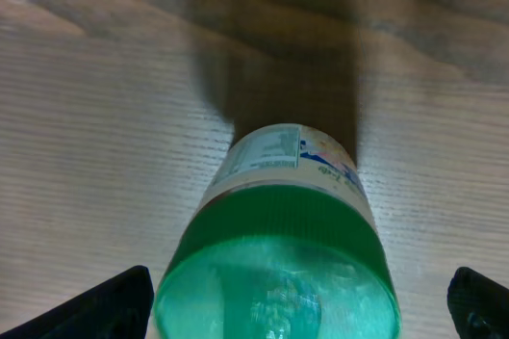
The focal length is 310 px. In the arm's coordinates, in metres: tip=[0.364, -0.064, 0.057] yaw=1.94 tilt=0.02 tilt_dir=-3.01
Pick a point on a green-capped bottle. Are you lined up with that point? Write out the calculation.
Green-capped bottle: at (288, 183)
Spot straight below the gripper: (295, 284)
Gap right in the image ≈ -0.002 m
Gap up in the image ≈ 0.032 m
Image right, in the arm's axes = (cos(yaw), sin(yaw)) = (cos(1.94), sin(1.94)) = (-0.361, 0.933)
Image up, in the arm's axes = (-sin(yaw), cos(yaw)) = (-0.933, -0.361)
Move = gap right × image right + gap up × image up = -0.002 × (-0.361, 0.933) + 0.032 × (-0.933, -0.361) = (-0.029, -0.013) m
Target = tip + move = (0.364, -0.064) + (-0.029, -0.013) = (0.335, -0.077) m
Distance to move = √((-0.029)² + (-0.013)²) = 0.032 m
Lined up (within 0.02 m)? 0.032 ≥ 0.02, so no
